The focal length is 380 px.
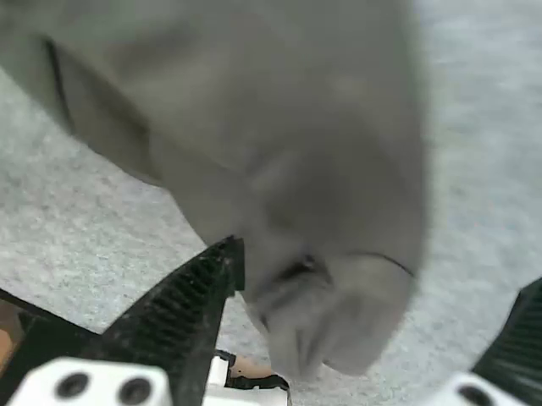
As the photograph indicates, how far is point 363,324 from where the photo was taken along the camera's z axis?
0.647 ft

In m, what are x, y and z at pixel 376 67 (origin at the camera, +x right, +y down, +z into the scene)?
(0.031, -0.043, 0.121)

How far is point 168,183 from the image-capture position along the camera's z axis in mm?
155

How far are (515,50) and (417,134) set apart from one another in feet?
0.12

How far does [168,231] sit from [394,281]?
4.19 inches

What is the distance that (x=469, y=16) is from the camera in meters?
0.11

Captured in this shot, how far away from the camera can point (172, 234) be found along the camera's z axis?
0.17 meters

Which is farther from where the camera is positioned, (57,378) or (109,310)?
(109,310)

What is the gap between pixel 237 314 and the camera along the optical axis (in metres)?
0.20

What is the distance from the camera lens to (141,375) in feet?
0.24

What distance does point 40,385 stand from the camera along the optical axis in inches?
2.79

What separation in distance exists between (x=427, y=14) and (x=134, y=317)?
0.12m

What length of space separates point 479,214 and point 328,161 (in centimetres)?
6.9

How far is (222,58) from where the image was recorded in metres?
0.12

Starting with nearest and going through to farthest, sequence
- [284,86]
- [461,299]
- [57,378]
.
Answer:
[57,378], [284,86], [461,299]

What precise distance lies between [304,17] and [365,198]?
7.0 centimetres

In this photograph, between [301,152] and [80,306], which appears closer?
[301,152]

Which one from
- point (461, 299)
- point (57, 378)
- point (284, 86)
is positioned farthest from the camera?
point (461, 299)

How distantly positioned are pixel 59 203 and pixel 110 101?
2.33 inches

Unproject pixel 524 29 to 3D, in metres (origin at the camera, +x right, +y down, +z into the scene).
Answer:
(0.075, -0.053, 0.115)

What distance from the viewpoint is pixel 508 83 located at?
125mm

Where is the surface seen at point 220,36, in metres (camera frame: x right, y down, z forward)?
(-0.018, -0.052, 0.120)

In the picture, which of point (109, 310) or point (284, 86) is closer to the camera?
point (284, 86)
